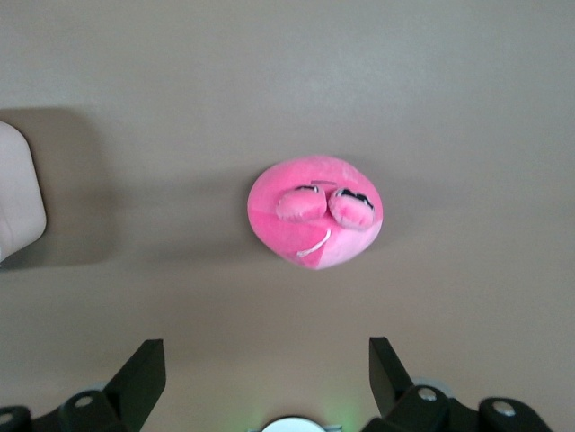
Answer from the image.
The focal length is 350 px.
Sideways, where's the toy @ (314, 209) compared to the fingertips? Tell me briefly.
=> The left/right gap between the gripper fingers and the toy @ (314, 209) measures 39 mm right.
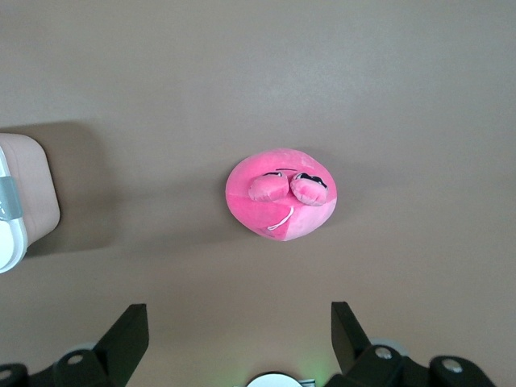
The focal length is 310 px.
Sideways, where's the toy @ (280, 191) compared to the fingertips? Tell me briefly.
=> The left/right gap between the gripper fingers and the toy @ (280, 191) measures 40 mm right.
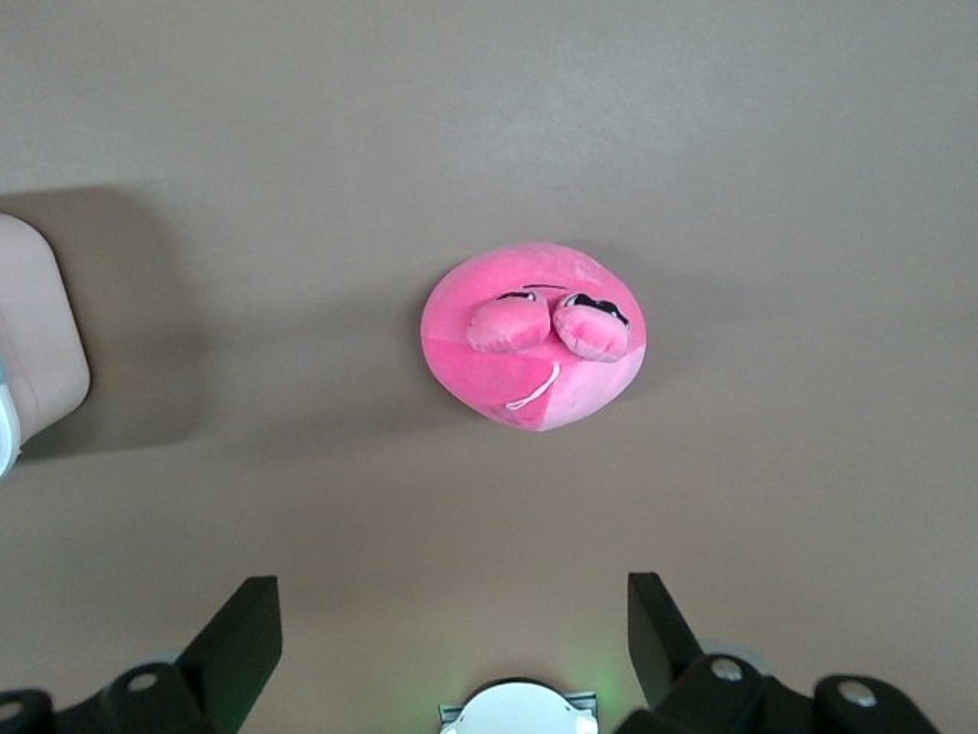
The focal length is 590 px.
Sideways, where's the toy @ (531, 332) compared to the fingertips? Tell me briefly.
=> The left/right gap between the gripper fingers and the toy @ (531, 332) measures 37 mm right.
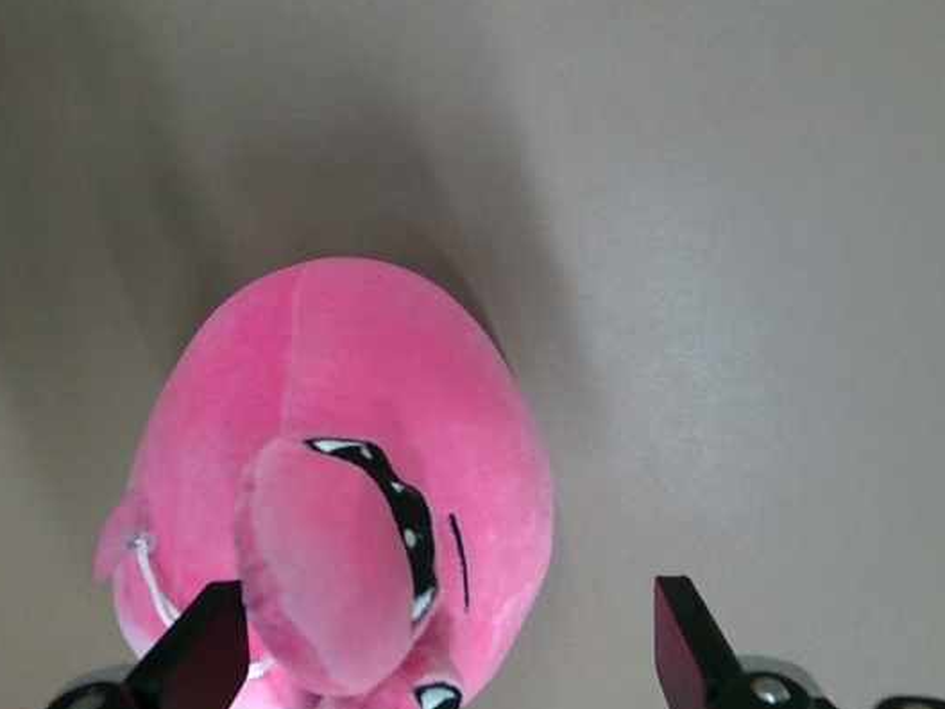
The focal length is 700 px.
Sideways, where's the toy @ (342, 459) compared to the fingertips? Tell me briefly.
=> The left/right gap between the gripper fingers and the toy @ (342, 459) measures 25 mm left.
